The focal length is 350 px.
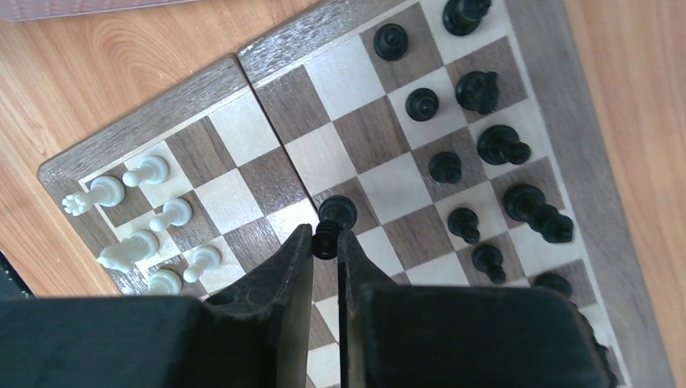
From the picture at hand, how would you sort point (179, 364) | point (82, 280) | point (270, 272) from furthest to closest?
point (82, 280) > point (270, 272) > point (179, 364)

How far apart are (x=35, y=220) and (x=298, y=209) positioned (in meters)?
0.197

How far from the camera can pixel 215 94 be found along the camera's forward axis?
0.175 meters

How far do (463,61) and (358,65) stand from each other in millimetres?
48

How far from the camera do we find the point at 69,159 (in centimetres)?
19.5

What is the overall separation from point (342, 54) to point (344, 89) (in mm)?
16

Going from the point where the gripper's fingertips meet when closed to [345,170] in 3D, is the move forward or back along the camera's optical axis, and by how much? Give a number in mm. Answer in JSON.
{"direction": "forward", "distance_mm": 32}

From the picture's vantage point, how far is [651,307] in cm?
18.9

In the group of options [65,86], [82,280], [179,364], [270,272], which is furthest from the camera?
[82,280]

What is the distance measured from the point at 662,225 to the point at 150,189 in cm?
29.5

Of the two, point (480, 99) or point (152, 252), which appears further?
point (152, 252)

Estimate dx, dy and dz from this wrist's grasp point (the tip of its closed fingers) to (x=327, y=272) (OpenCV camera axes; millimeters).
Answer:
(-1, 29, 52)

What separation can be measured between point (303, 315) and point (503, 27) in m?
0.148

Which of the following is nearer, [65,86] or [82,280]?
[65,86]

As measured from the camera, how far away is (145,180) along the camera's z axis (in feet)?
0.587

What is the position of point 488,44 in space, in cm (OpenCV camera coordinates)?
(6.8, -6.8, 15.7)

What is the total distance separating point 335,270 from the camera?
200 millimetres

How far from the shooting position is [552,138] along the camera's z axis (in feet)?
0.549

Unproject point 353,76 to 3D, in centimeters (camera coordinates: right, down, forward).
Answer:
(0.6, -5.6, 16.7)

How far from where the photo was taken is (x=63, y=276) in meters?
0.253

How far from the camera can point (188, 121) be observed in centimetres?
18.1

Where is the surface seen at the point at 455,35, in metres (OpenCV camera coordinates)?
(0.052, -0.071, 0.157)

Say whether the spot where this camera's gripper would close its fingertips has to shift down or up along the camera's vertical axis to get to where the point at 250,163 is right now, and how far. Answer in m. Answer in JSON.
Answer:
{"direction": "up", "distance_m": 0.033}

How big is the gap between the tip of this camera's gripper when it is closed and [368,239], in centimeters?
4.9

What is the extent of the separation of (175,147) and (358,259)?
0.441 feet

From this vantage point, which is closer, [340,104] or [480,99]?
[480,99]

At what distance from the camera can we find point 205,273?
21.0cm
